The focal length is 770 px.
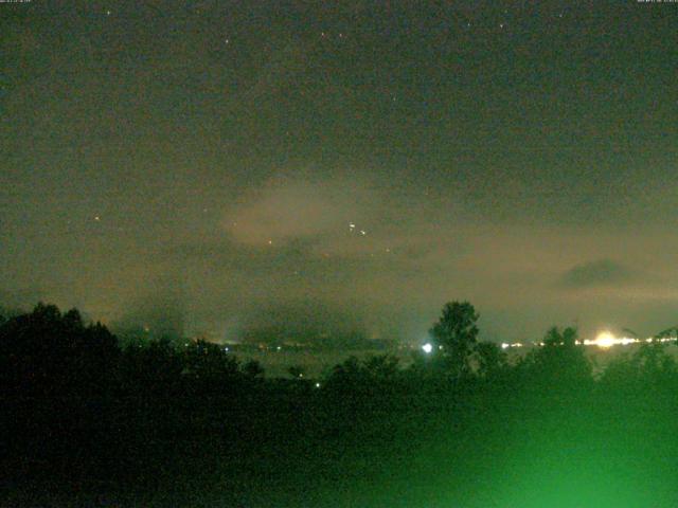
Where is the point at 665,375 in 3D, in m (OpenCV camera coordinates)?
(5.76, 2.14, 13.63)

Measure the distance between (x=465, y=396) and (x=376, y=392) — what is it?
148cm

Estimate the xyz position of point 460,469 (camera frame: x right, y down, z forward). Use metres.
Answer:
(1.70, 3.02, 10.84)

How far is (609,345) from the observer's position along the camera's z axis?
1564 centimetres

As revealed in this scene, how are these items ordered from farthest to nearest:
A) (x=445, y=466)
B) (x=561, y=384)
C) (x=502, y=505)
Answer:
1. (x=561, y=384)
2. (x=445, y=466)
3. (x=502, y=505)

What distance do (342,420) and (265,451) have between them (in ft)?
4.61

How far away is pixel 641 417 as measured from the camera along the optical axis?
11.9 metres

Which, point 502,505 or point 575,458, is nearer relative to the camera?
point 502,505

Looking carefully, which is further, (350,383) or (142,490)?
(350,383)

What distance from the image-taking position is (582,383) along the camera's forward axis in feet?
44.0

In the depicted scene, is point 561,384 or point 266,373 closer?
point 561,384

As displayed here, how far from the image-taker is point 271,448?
11.6 meters

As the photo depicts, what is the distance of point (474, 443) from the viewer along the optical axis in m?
11.6

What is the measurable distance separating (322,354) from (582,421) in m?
9.75

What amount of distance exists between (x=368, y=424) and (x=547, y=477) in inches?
116

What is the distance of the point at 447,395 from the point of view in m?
12.8

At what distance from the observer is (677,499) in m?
9.16

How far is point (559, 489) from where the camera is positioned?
9688 mm

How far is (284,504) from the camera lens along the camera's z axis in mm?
9180

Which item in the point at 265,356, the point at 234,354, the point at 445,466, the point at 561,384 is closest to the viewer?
the point at 445,466

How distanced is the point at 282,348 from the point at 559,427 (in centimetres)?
1155

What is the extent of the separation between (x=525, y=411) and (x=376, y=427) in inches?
96.1

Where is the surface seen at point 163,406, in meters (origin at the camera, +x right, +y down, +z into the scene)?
(-2.82, 2.46, 12.45)
